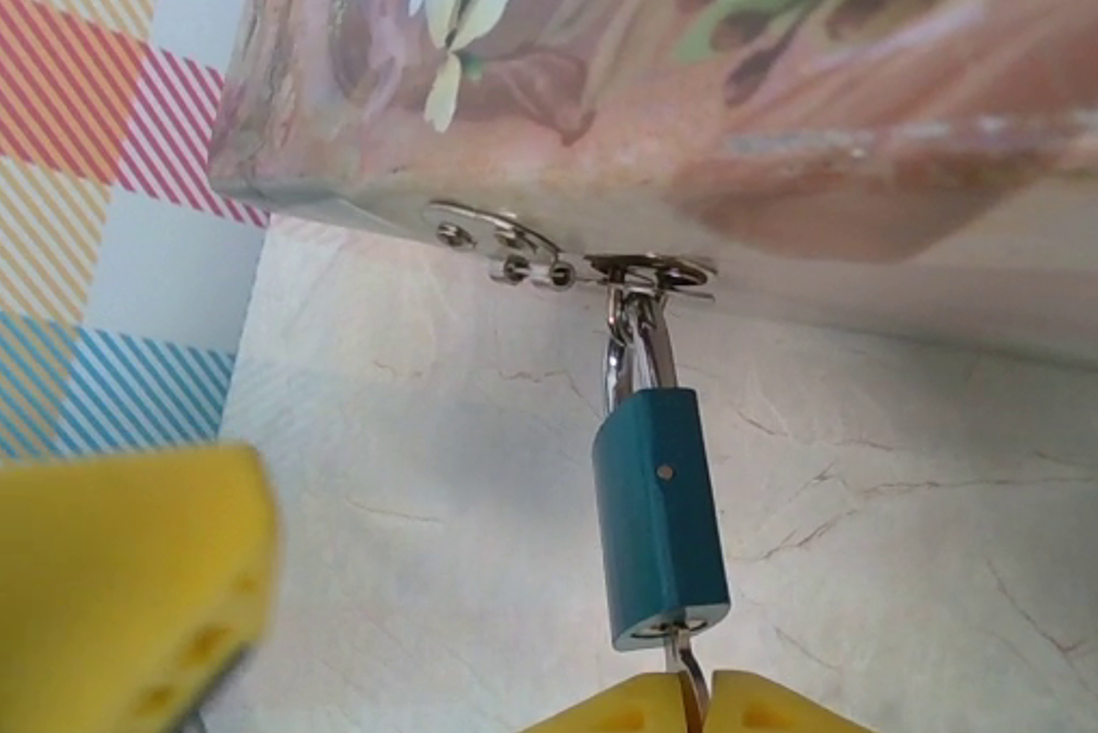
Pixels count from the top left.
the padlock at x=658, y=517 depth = 8.6 cm.
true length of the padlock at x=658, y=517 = 3.8 cm.
